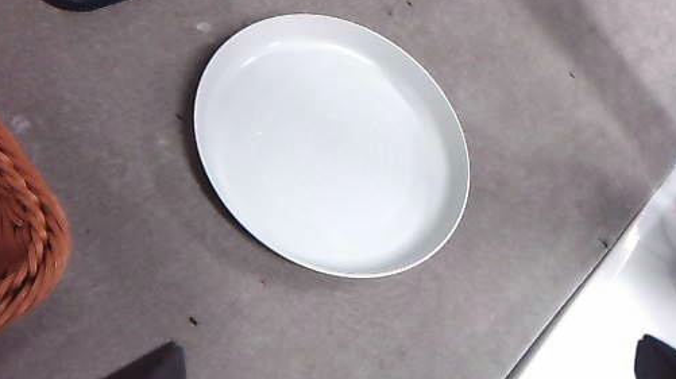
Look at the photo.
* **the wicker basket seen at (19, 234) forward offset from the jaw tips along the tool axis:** 13.0 cm.
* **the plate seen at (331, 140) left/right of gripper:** Left.
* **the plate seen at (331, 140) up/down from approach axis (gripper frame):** Down: 2.9 cm.
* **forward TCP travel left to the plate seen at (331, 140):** 29.0 cm.
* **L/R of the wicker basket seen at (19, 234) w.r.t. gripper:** Left.
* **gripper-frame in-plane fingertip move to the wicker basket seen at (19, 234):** Left: 16.3 cm and down: 2.8 cm.
